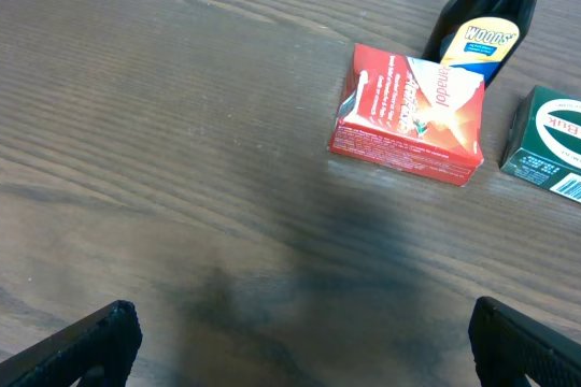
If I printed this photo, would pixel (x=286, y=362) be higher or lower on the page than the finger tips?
lower
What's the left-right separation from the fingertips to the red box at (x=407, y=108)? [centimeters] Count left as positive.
-6
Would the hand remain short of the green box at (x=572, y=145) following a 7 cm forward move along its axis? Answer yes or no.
yes
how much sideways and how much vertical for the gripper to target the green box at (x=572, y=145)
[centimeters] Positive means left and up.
[-17, 1]
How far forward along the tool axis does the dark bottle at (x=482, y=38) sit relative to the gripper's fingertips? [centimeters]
16
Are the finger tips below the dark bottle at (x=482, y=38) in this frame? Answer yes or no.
yes
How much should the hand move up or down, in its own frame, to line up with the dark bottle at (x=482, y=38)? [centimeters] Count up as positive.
7
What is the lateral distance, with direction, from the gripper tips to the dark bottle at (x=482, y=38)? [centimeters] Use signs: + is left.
-11
